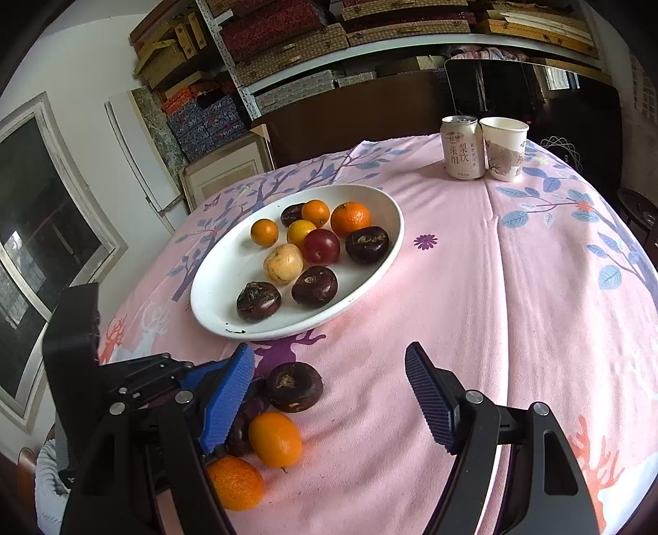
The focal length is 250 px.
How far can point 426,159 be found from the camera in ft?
1.282

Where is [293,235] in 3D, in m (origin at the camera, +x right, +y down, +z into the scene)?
(-0.041, -0.050, 0.275)

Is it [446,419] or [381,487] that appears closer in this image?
[446,419]

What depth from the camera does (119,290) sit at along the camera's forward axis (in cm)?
97.5

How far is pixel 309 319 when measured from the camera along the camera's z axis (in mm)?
180

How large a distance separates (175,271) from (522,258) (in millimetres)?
515

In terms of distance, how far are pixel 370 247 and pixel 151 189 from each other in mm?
1487

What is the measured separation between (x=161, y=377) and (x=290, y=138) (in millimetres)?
1170

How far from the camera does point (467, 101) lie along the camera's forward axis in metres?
0.683

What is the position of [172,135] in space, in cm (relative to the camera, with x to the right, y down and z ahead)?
(-101.1, -92.9, 118.6)

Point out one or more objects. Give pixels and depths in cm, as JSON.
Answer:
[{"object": "mandarin", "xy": [235, 482], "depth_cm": 10.9}]

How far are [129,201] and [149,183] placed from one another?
175mm

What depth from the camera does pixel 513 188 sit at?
0.262 m

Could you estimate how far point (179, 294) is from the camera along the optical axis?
0.347 m

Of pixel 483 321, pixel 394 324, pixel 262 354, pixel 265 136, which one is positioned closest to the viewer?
pixel 483 321

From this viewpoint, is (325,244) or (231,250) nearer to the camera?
(325,244)

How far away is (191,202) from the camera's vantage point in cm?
132.2

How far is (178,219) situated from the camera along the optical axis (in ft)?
4.406
